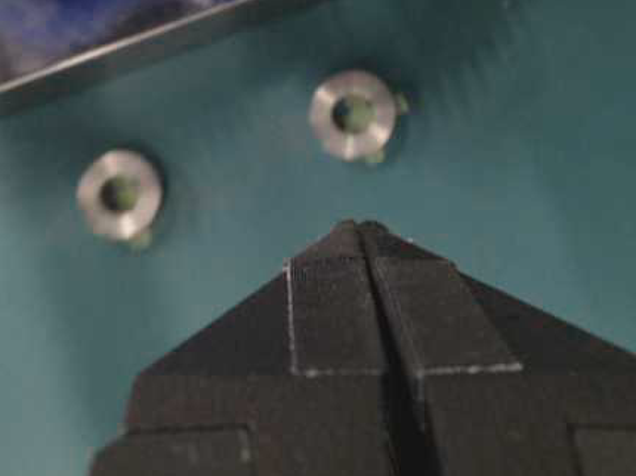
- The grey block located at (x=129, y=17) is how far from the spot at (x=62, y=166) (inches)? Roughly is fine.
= 2
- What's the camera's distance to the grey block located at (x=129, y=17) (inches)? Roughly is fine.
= 10
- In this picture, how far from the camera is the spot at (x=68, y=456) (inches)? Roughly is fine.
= 11
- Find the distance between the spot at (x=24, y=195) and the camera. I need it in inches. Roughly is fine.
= 11
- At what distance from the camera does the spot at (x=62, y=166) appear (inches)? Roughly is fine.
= 11
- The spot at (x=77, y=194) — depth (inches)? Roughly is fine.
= 11
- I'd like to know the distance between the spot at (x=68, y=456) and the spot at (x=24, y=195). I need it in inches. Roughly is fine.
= 3
